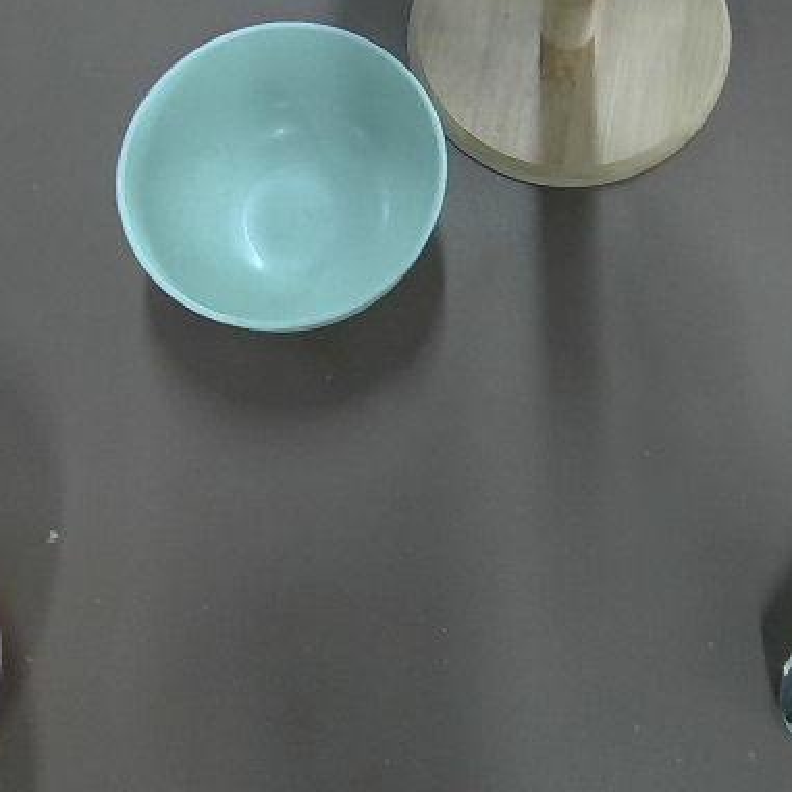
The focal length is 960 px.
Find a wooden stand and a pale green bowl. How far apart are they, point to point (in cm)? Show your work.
Wooden stand: pixel (570, 32), depth ≈ 43.3 cm
Pale green bowl: pixel (283, 169), depth ≈ 44.1 cm
Difference in the image plane ≈ 14.4 cm
Depth difference = 44.1 - 43.3 = 0.8 cm
Straight-line distance = √(difference in the image plane² + depth difference²) = √(14.4² + 0.8²) = 14.4 cm
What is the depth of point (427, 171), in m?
0.396
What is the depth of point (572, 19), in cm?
42.2
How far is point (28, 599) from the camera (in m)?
0.405
